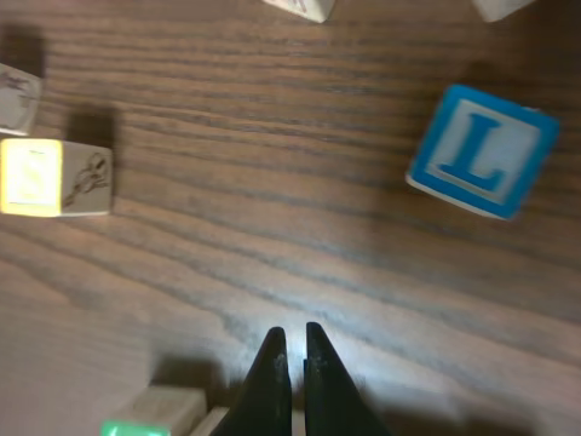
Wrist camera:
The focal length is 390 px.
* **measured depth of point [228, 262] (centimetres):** 16.4
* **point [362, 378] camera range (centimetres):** 15.2
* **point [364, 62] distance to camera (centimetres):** 14.7
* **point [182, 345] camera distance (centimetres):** 17.1
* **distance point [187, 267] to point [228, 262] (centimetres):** 2.0
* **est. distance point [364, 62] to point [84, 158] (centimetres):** 11.9
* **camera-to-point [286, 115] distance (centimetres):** 15.6
